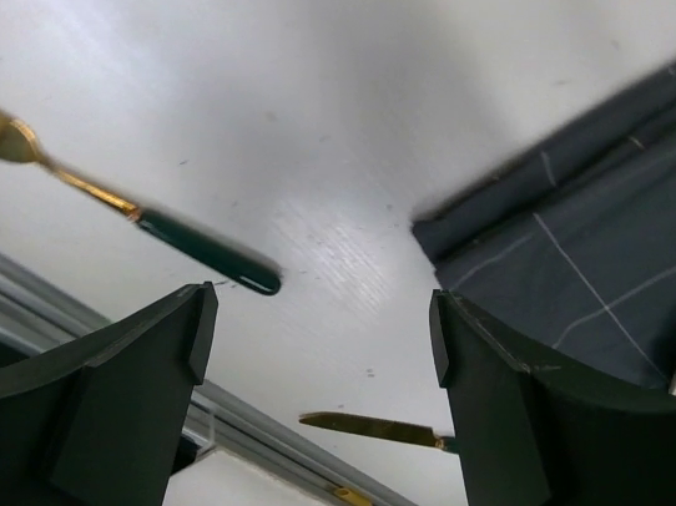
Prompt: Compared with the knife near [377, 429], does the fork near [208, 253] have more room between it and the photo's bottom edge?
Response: yes

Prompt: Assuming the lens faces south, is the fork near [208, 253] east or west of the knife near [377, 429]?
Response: east

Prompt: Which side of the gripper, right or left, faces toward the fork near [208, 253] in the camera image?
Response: left

